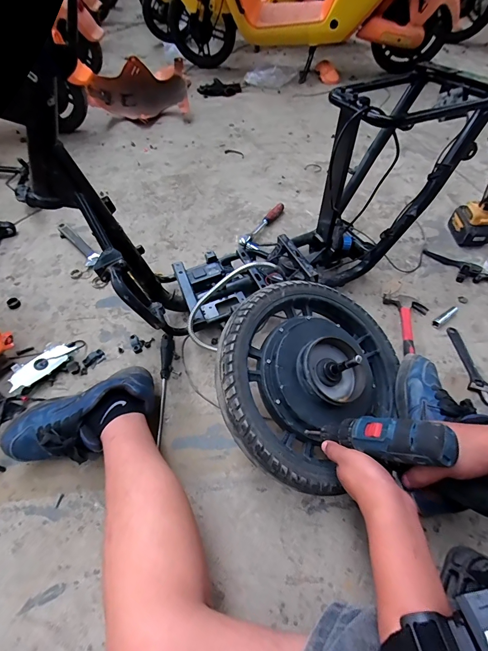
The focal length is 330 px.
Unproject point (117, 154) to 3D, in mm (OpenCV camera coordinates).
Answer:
(-517, -699, 1344)

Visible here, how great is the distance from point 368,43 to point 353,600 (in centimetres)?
229.0

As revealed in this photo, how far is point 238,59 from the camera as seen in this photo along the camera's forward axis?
1975 millimetres

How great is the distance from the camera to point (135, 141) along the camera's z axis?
4.618ft

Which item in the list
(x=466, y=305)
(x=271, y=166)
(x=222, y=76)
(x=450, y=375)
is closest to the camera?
(x=450, y=375)

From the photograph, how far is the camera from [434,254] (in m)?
0.939

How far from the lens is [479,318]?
808 millimetres

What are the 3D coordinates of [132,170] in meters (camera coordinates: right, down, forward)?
(-0.433, -0.602, 1.280)

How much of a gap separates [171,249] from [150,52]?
1.907m

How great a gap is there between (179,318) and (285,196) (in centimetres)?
61.0

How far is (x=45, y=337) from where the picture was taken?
81.3 centimetres

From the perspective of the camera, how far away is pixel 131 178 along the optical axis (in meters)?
1.243

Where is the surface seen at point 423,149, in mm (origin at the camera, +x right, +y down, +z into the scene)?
(727, -714, 1335)

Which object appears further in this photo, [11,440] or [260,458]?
[11,440]

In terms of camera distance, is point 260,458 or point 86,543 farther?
point 86,543

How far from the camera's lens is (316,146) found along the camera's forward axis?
1.358 m

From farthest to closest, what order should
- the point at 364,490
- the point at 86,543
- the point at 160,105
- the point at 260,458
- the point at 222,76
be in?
the point at 222,76 > the point at 160,105 > the point at 86,543 > the point at 260,458 > the point at 364,490

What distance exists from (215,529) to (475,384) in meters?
0.595

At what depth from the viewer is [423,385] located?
1.899ft

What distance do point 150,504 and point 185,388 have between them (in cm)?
31.5

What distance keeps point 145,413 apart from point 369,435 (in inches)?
15.85

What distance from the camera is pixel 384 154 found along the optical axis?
1.231 metres

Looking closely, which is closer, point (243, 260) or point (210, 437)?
point (210, 437)
